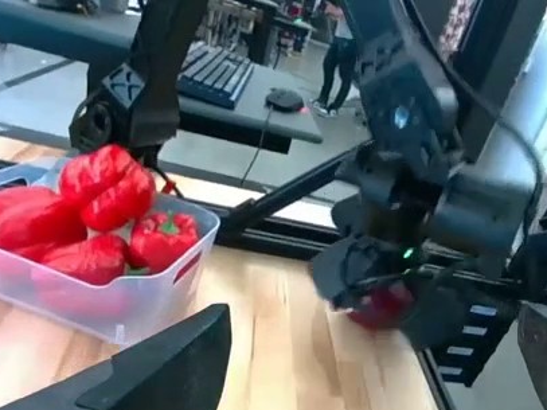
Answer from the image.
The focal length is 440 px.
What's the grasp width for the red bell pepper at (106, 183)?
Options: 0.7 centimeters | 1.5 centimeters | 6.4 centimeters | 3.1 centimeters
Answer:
6.4 centimeters
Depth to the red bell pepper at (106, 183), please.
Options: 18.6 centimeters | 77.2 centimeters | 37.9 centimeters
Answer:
37.9 centimeters
